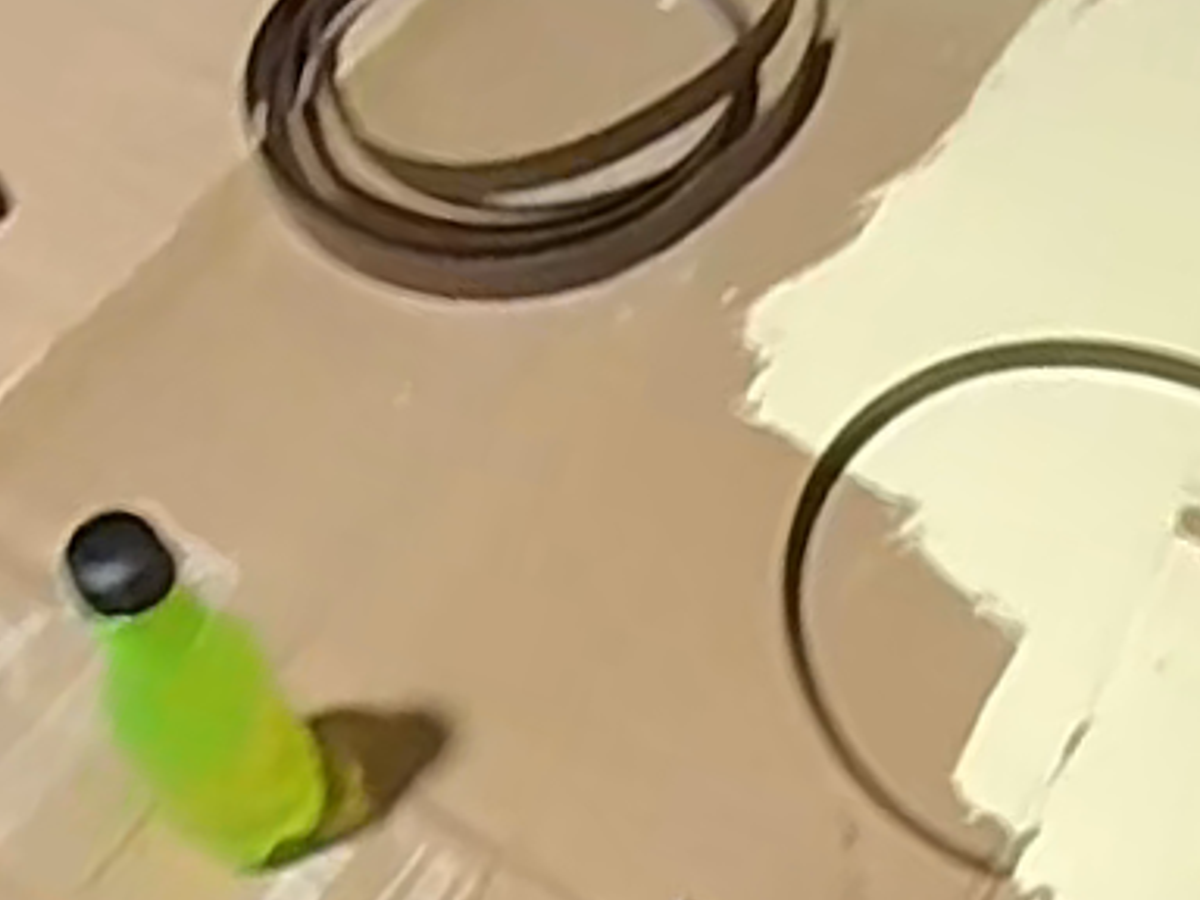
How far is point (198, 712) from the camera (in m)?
0.639
